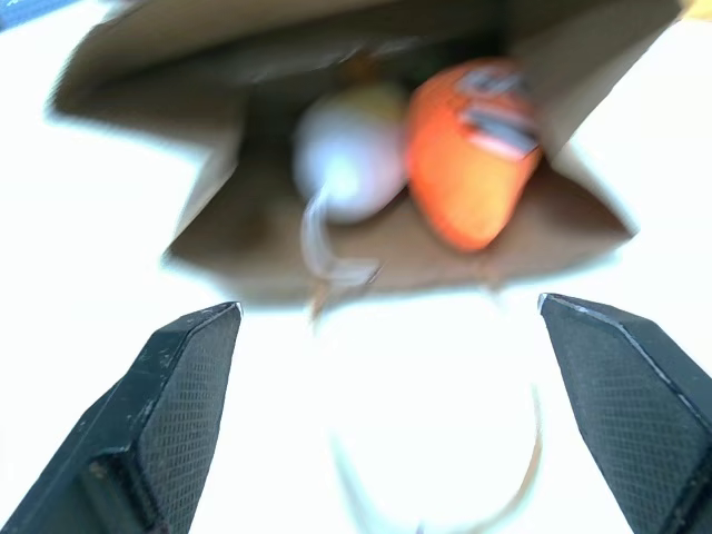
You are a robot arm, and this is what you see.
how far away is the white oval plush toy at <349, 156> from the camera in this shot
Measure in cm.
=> About 20.4 cm.
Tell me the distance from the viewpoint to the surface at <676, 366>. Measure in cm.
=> About 6.5 cm.
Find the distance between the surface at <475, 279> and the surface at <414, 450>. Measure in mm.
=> About 77 mm.
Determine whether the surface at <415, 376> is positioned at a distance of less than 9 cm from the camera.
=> No.
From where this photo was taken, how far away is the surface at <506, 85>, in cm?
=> About 19.7 cm.
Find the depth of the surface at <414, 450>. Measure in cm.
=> About 15.6 cm.
